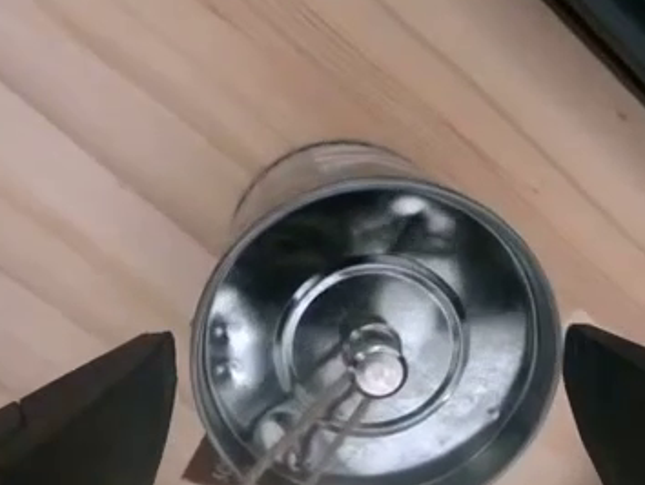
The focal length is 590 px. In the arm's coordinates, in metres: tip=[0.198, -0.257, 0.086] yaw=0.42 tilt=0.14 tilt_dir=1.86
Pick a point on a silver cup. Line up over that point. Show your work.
Silver cup: at (368, 356)
Where the gripper would land: (369, 329)
Error right in the image ≈ 0.000 m
Error up in the image ≈ -0.004 m
Image right, in the arm's axes = (cos(yaw), sin(yaw)) = (cos(0.42), sin(0.42)) = (0.913, 0.408)
Image up, in the arm's axes = (-sin(yaw), cos(yaw)) = (-0.408, 0.913)
Move = error right · image right + error up · image up = 0.000 · (0.913, 0.408) + (-0.004) · (-0.408, 0.913) = (0.002, -0.004) m
Target = tip + move = (0.198, -0.257) + (0.002, -0.004) = (0.200, -0.261) m
Distance to move = √(0.002² + (-0.004)²) = 0.004 m
Lined up before the move (within 0.02 m)? 0.004 < 0.02, so yes
